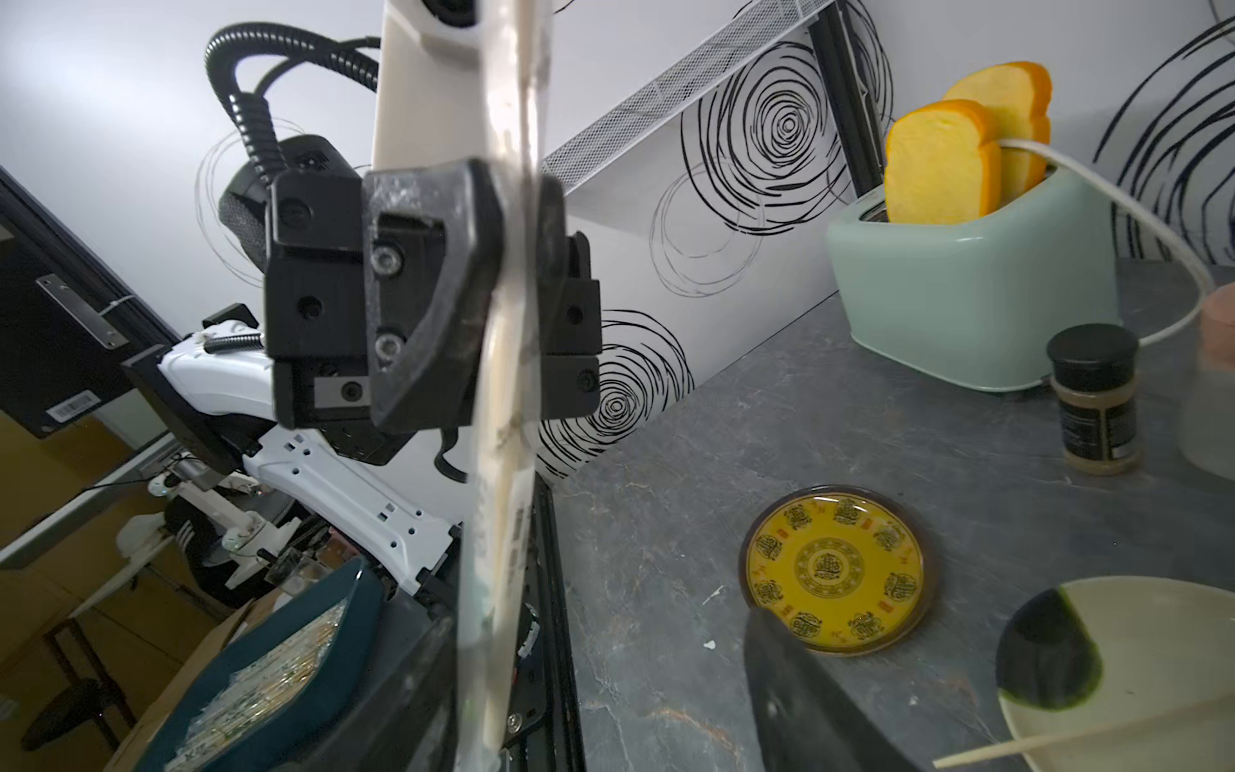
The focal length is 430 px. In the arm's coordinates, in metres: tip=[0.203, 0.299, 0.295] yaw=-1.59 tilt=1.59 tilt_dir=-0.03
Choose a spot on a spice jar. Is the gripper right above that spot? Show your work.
Spice jar: pixel (1091, 352)
Where the gripper would land: (608, 630)
Offset right in the image ≈ 0.264 m
Offset up in the image ≈ 0.200 m
Image right, in the arm's axes = (cos(yaw), sin(yaw)) = (cos(-1.59), sin(-1.59)) = (-0.019, -1.000)
Image up, in the arm's axes = (-sin(yaw), cos(yaw)) = (1.000, -0.019)
Move = offset right × image right + offset up × image up = 0.264 × (-0.019, -1.000) + 0.200 × (1.000, -0.019) = (0.195, -0.268) m
Goal = tip + move = (0.203, 0.299) + (0.195, -0.268) = (0.398, 0.031) m
Distance to move = √(0.195² + (-0.268)²) = 0.331 m
Lined up (within 0.02 m)? 0.331 ≥ 0.02, so no
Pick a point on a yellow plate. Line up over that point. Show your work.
Yellow plate: pixel (838, 569)
Where the gripper would land: (608, 630)
Offset right in the image ≈ 0.067 m
Offset up in the image ≈ 0.206 m
Image right, in the arm's axes = (cos(yaw), sin(yaw)) = (cos(-1.59), sin(-1.59)) = (-0.019, -1.000)
Image up, in the arm's axes = (-sin(yaw), cos(yaw)) = (1.000, -0.019)
Move = offset right × image right + offset up × image up = 0.067 × (-0.019, -1.000) + 0.206 × (1.000, -0.019) = (0.205, -0.071) m
Goal = tip + move = (0.203, 0.299) + (0.205, -0.071) = (0.408, 0.228) m
Distance to move = √(0.205² + (-0.071)²) = 0.217 m
Lined up to begin with (within 0.02 m)? 0.217 ≥ 0.02, so no
